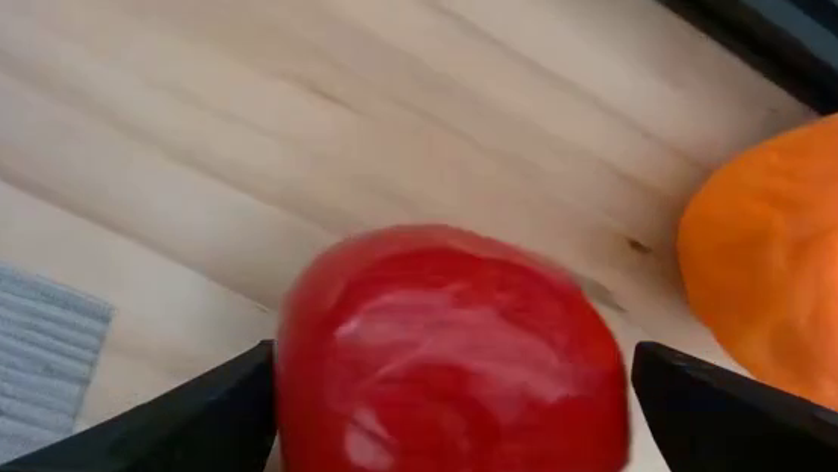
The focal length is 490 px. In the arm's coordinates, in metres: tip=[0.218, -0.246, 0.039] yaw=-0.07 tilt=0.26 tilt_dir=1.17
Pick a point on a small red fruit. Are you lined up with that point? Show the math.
Small red fruit: at (454, 377)
Where the gripper would land: (467, 359)
Gap right in the image ≈ -0.007 m
Gap up in the image ≈ 0.004 m
Image right, in the arm's axes = (cos(yaw), sin(yaw)) = (cos(-0.07), sin(-0.07)) = (0.998, -0.070)
Image up, in the arm's axes = (-sin(yaw), cos(yaw)) = (0.070, 0.998)
Move = gap right × image right + gap up × image up = -0.007 × (0.998, -0.070) + 0.004 × (0.070, 0.998) = (-0.007, 0.004) m
Target = tip + move = (0.218, -0.246) + (-0.007, 0.004) = (0.211, -0.242) m
Length of the move = √((-0.007)² + 0.004²) = 0.008 m
Lined up (within 0.02 m)? 0.008 < 0.02, so yes
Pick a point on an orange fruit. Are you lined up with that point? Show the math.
Orange fruit: at (808, 259)
Where the gripper would land: (467, 359)
Gap right in the image ≈ 0.074 m
Gap up in the image ≈ 0.022 m
Image right, in the arm's axes = (cos(yaw), sin(yaw)) = (cos(-0.07), sin(-0.07)) = (0.998, -0.070)
Image up, in the arm's axes = (-sin(yaw), cos(yaw)) = (0.070, 0.998)
Move = gap right × image right + gap up × image up = 0.074 × (0.998, -0.070) + 0.022 × (0.070, 0.998) = (0.075, 0.017) m
Target = tip + move = (0.218, -0.246) + (0.075, 0.017) = (0.293, -0.229) m
Length of the move = √(0.075² + 0.017²) = 0.077 m
Lined up (within 0.02 m)? 0.077 ≥ 0.02, so no
